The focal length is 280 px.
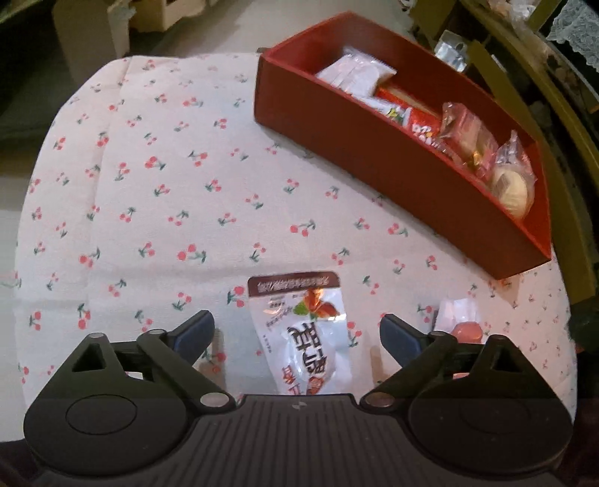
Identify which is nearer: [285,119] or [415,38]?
[285,119]

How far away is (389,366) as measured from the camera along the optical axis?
17.9 centimetres

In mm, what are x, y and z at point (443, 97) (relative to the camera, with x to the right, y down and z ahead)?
(176, -191, 270)

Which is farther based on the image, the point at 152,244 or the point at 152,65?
the point at 152,65

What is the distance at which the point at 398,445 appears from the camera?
4.4cm

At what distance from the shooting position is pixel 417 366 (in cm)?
7.5

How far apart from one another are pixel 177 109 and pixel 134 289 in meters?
0.163

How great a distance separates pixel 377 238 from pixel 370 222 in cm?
1.4

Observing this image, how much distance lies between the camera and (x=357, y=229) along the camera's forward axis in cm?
20.9

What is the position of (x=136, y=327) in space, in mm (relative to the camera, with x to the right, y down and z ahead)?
(-103, 46, 151)

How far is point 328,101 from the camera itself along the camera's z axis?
6.81 inches

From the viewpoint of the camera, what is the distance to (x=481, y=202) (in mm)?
172

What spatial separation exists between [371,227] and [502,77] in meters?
0.587

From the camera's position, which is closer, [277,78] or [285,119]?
[277,78]

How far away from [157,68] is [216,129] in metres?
0.123

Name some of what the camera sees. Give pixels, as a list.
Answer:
- white pouch [305, 337]

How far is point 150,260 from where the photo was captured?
0.547 feet

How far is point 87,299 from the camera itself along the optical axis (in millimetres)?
148
